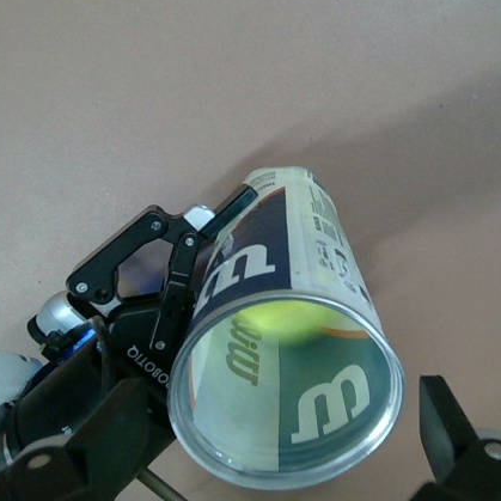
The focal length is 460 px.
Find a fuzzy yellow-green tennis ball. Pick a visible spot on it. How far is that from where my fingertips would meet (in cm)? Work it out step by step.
Where the fingertips would meet: at (284, 384), depth ≈ 16.4 cm
Fuzzy yellow-green tennis ball: at (289, 321), depth ≈ 21.5 cm
Ahead = object depth − fingertip depth = 21.5 − 16.4 = 5.1 cm
Right of the fingertips ≈ -0.1 cm
Down from the fingertips ≈ -1.1 cm
Total distance = √(ahead² + right² + down²) = √(5.1² + (-0.1)² + (-1.1)²) = 5.2 cm
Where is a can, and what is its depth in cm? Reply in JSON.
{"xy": [286, 390], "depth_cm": 19.1}
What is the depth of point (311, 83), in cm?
32.4
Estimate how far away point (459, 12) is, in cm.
31.1
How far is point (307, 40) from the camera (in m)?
0.32
